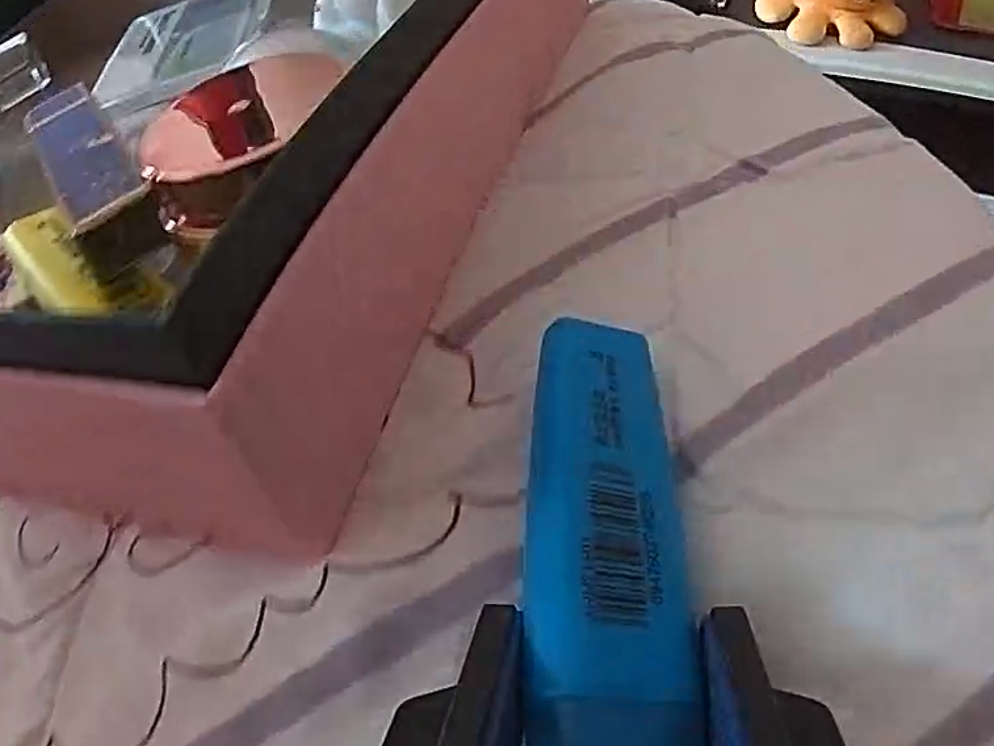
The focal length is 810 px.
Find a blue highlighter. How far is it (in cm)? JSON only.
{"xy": [611, 679], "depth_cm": 10.0}
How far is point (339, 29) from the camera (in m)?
0.181
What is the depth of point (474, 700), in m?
0.089
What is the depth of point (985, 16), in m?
0.895
